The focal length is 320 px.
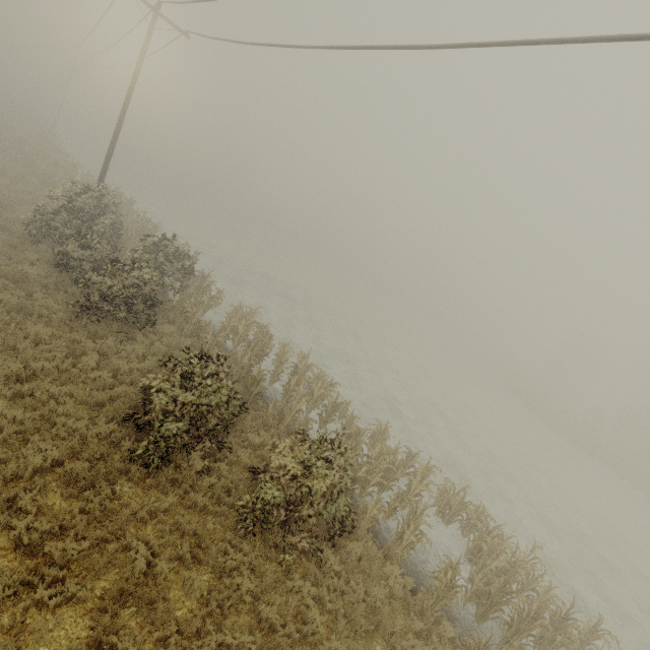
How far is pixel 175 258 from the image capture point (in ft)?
52.9

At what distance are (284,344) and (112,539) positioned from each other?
10.9 metres

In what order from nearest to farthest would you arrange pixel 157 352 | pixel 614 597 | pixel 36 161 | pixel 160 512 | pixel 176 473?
pixel 160 512
pixel 176 473
pixel 157 352
pixel 614 597
pixel 36 161

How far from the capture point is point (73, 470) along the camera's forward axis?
22.9 ft

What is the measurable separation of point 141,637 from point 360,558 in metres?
5.27

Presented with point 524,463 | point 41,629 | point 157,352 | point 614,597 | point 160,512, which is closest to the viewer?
point 41,629

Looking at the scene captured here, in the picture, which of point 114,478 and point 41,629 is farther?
point 114,478

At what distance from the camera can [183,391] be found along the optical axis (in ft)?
27.0

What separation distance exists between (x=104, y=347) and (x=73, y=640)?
800 cm

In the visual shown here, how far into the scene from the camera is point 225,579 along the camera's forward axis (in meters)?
6.32

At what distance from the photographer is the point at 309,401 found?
1409cm

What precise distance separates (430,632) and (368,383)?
13.7 metres

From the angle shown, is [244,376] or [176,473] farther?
[244,376]

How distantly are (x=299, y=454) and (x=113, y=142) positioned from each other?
58.0 ft

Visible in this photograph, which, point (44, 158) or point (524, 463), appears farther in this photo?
point (44, 158)

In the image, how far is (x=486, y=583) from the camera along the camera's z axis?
29.3ft

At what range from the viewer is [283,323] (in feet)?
77.3

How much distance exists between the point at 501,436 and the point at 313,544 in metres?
21.5

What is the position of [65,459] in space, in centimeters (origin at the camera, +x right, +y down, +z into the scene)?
(-578, 300, 723)

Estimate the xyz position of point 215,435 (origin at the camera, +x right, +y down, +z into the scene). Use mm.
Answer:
(-3218, 3248, 9578)
